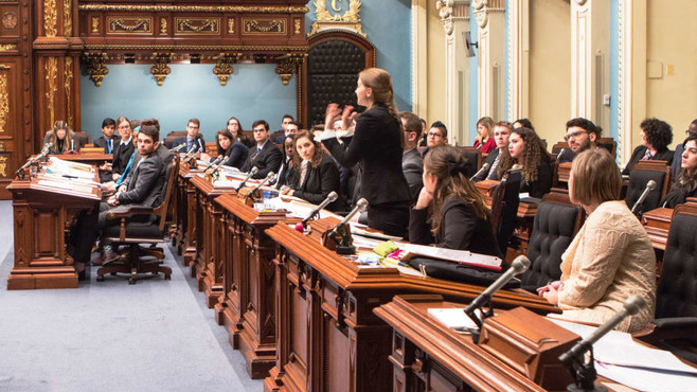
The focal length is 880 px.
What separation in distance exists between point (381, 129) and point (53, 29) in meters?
11.4

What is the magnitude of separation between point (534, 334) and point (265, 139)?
24.8 ft

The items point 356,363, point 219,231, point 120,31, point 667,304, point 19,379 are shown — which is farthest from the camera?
point 120,31

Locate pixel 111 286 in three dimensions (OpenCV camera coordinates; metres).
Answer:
(-1.89, 0.72, 7.05)

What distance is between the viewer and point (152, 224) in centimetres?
721

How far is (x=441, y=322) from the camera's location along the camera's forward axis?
2.03 meters

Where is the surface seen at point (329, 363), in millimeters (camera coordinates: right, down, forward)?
(-64, 581, 3057)

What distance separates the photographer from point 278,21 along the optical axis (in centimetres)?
1480

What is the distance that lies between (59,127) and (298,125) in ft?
12.5

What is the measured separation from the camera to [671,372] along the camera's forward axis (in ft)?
6.40

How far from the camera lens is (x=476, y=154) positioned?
885cm

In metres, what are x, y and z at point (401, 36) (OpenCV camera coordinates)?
(1.01, -3.01, 16.69)

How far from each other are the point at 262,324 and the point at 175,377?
0.51 m

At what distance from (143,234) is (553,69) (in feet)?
22.5

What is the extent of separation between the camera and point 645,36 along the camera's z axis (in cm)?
901

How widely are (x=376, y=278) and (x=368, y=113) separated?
175 cm

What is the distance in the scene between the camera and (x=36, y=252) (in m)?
6.84

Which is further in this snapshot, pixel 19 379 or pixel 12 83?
pixel 12 83

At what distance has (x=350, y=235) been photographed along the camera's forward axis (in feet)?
9.75

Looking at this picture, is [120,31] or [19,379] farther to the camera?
[120,31]

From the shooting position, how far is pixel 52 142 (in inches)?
489

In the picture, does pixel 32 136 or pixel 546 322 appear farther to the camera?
pixel 32 136

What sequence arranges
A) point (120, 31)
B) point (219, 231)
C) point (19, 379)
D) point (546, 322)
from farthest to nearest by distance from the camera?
point (120, 31), point (219, 231), point (19, 379), point (546, 322)
